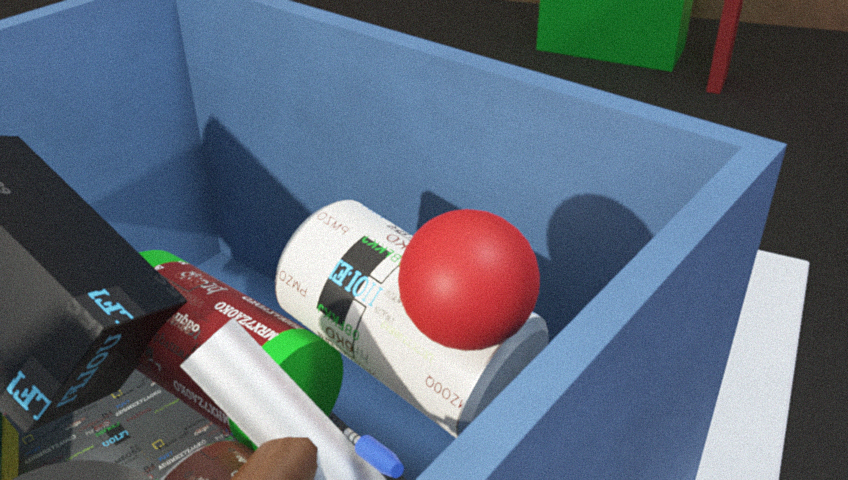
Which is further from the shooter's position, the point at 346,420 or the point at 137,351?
the point at 346,420

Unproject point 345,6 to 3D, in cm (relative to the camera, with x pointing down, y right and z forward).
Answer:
(-89.8, -30.2, 321.8)

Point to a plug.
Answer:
[375,454]

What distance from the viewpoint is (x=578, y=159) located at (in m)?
0.400

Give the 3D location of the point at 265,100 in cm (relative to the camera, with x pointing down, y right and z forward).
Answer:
(-8.9, -10.1, 53.3)

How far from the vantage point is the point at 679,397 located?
1.165 ft

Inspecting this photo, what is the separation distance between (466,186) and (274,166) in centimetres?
16.3

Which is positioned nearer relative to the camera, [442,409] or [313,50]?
[442,409]

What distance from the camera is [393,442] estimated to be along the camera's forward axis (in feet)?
1.635

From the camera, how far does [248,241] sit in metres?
0.626

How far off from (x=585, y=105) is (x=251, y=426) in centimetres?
20.3

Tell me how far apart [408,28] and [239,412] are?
2.831 m

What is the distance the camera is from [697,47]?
2.857m

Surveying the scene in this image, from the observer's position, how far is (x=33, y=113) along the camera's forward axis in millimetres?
494

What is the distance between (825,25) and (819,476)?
2133 mm

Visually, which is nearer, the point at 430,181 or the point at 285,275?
the point at 285,275

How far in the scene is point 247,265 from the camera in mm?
643

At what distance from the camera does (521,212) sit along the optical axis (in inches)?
17.28
